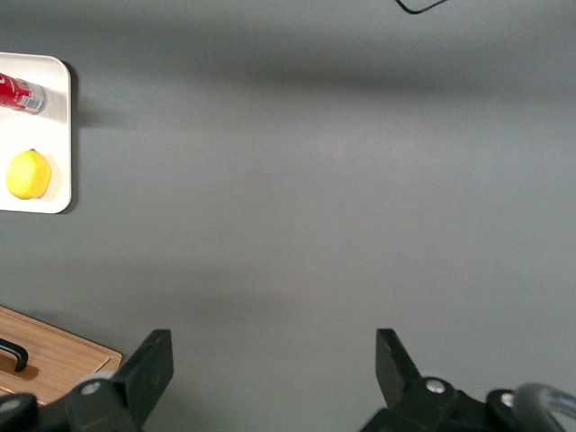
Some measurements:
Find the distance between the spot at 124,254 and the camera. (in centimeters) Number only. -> 60.8
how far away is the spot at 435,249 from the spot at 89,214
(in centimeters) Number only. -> 58.9
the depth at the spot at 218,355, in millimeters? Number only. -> 635
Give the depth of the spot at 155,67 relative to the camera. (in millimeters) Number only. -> 571
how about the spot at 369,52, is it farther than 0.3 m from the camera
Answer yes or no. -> Yes
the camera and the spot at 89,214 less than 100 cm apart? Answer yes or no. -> Yes
